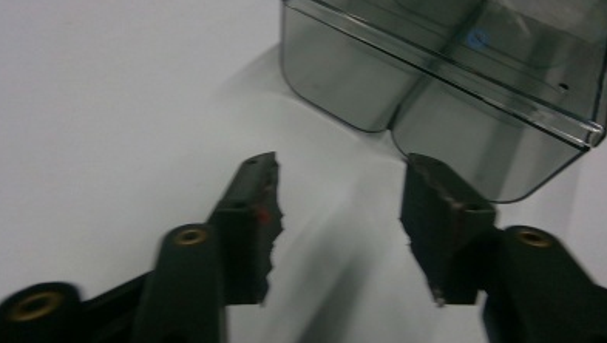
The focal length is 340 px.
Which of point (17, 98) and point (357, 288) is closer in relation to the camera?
point (357, 288)

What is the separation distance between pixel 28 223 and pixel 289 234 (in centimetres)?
9.3

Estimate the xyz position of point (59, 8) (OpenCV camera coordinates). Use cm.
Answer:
(-14.0, -9.4, 19.4)

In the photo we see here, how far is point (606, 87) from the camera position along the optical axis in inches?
4.63

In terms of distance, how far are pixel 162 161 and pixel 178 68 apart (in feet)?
0.195

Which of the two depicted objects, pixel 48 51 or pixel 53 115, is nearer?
pixel 53 115

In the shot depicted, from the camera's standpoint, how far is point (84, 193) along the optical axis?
0.129 metres

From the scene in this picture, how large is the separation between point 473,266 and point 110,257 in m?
0.113

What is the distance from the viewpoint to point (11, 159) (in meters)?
0.134

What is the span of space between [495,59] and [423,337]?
0.559 ft

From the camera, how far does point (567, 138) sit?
0.340 ft

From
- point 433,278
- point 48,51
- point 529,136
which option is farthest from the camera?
point 48,51

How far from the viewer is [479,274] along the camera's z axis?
74 millimetres

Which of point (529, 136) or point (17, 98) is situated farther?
point (17, 98)

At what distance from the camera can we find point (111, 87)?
16.2 cm

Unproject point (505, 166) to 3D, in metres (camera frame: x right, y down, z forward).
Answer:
(0.077, -0.002, 0.125)

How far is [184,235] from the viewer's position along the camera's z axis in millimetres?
69

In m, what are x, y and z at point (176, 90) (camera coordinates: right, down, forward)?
(-0.062, -0.040, 0.165)

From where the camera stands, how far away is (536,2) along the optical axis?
22.8cm

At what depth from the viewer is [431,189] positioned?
80mm

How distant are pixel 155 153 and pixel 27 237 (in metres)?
0.051

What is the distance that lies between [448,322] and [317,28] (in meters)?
0.119

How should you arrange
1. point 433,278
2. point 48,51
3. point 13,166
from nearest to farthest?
point 433,278, point 13,166, point 48,51
